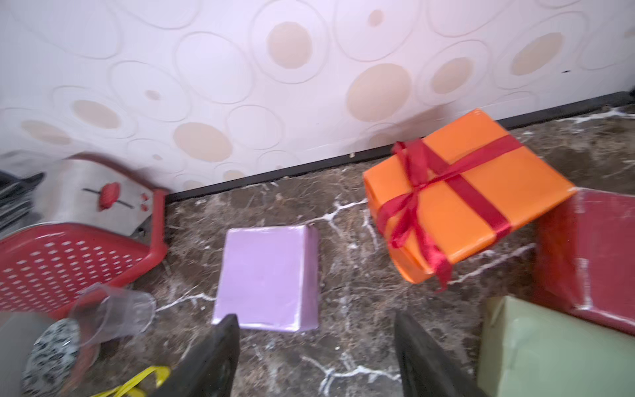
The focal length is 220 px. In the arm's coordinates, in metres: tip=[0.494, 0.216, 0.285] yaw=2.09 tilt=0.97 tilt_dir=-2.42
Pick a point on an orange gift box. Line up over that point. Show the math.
Orange gift box: pixel (463, 196)
Going straight down, the gripper lands at: (369, 322)
Offset right in the picture ≈ 0.126 m
Offset up in the picture ≈ 0.119 m
Picture right, in the arm's axes = (cos(yaw), sin(yaw)) = (cos(2.09), sin(2.09)) = (-0.496, 0.868)
Picture up, in the arm's axes = (-sin(yaw), cos(yaw)) = (-0.868, -0.496)
Move = offset right * picture right + offset up * picture up = 0.126 * (-0.496, 0.868) + 0.119 * (-0.868, -0.496) = (-0.166, 0.050) m
Target = tip + move = (0.494, 0.216) + (-0.166, 0.050) = (0.328, 0.266) m
Length of the move = sqrt((-0.166)^2 + 0.050^2) = 0.173 m
Lined up to begin with (within 0.02 m)? 0.173 >= 0.02, so no
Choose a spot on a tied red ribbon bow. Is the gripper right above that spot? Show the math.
Tied red ribbon bow: pixel (412, 192)
Going straight down, the gripper lands at: (369, 322)
Offset right in the picture ≈ 0.073 m
Offset up in the picture ≈ 0.128 m
Picture right, in the arm's axes = (cos(yaw), sin(yaw)) = (cos(2.09), sin(2.09)) = (-0.496, 0.868)
Picture up, in the arm's axes = (-sin(yaw), cos(yaw)) = (-0.868, -0.496)
Move = offset right * picture right + offset up * picture up = 0.073 * (-0.496, 0.868) + 0.128 * (-0.868, -0.496) = (-0.147, 0.000) m
Target = tip + move = (0.494, 0.216) + (-0.147, 0.000) = (0.347, 0.216) m
Length of the move = sqrt((-0.147)^2 + 0.000^2) = 0.147 m
Lined up (within 0.02 m)? 0.147 >= 0.02, so no
